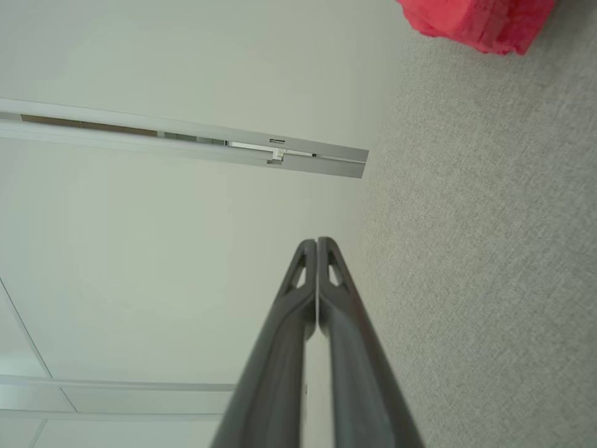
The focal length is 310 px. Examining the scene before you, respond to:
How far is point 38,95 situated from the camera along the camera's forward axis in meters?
0.63

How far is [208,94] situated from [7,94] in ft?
1.36

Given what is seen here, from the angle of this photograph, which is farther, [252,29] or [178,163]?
[178,163]

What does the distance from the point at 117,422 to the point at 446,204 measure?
145.2 cm

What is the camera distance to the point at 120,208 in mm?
770

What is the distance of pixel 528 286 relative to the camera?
0.15 metres

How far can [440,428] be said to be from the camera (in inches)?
8.03

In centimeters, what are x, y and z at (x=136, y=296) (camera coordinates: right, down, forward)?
(-48.3, 21.7, 92.3)

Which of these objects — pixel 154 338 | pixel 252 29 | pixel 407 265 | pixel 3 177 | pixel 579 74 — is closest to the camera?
pixel 579 74

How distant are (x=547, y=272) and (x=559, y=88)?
91mm

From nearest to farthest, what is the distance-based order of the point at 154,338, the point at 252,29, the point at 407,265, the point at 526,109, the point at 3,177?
the point at 526,109, the point at 407,265, the point at 252,29, the point at 3,177, the point at 154,338

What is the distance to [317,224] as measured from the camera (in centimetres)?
84.2

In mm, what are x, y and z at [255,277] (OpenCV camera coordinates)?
(-129, 162, 928)

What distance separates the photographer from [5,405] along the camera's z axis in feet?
3.92

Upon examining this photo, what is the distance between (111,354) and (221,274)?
53.8 cm

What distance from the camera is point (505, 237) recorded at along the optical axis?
0.551 ft

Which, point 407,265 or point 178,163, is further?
point 178,163

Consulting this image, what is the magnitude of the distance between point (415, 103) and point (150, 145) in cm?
60.1

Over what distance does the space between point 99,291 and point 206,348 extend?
397mm

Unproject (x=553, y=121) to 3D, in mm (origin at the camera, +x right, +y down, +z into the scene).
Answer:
(127, -51, 146)

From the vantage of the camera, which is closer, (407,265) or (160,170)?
(407,265)

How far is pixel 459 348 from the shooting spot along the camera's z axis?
19.4cm

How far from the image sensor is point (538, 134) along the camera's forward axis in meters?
0.15
